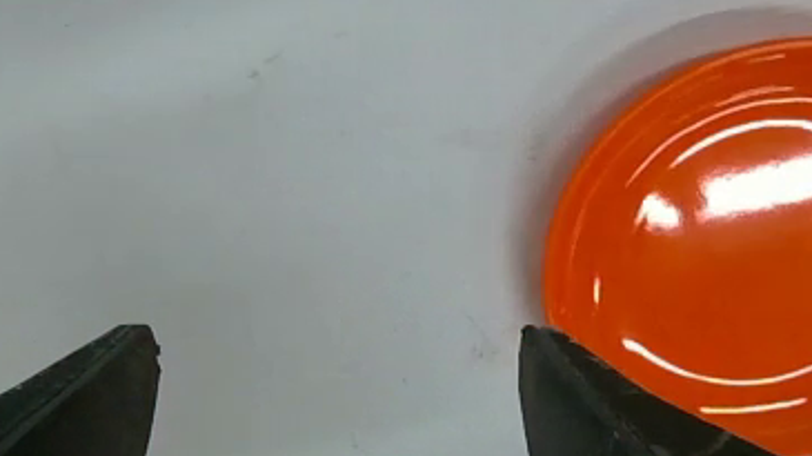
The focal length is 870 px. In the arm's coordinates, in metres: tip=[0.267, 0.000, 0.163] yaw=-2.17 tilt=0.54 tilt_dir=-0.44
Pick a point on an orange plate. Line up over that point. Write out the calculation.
Orange plate: pixel (786, 245)
Spot straight below the gripper: (388, 139)
Gap right in the picture ≈ 0.135 m
Gap up in the picture ≈ -0.034 m
Picture right, in the arm's axes = (cos(yaw), sin(yaw)) = (cos(-2.17), sin(-2.17)) = (-0.564, -0.826)
Picture up, in the arm's axes = (-sin(yaw), cos(yaw)) = (0.826, -0.564)
Move = gap right × picture right + gap up × picture up = 0.135 × (-0.564, -0.826) + (-0.034) × (0.826, -0.564) = (-0.104, -0.092) m
New position = tip + move = (0.267, 0.000) + (-0.104, -0.092) = (0.163, -0.092) m
Length of the move = √((-0.104)² + (-0.092)²) = 0.139 m
Lined up before the move (within 0.02 m)? 0.139 ≥ 0.02, so no
